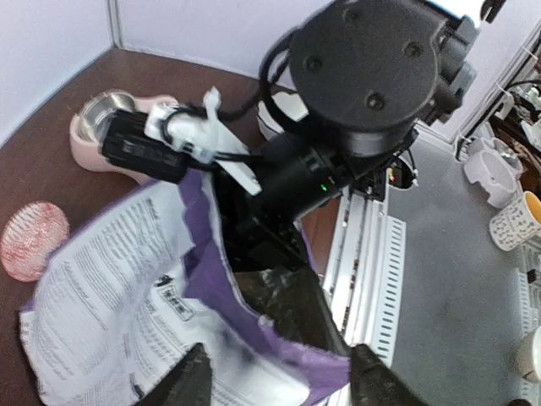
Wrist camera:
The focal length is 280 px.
<question>nearer the camera? point [433, 145] or point [372, 136]
Options: point [372, 136] | point [433, 145]</question>
<answer>point [372, 136]</answer>
<question>Estimate the camera's range to point [495, 63].
Options: 25.5 centimetres | 14.1 centimetres | 46.1 centimetres</question>
<answer>46.1 centimetres</answer>
<question>the depth at point [199, 118]?
Options: 25.1 centimetres | 14.3 centimetres</question>
<answer>14.3 centimetres</answer>
<question>is the camera less than 13 centimetres away from point [296, 127]
Options: Yes | No</question>
<answer>No</answer>
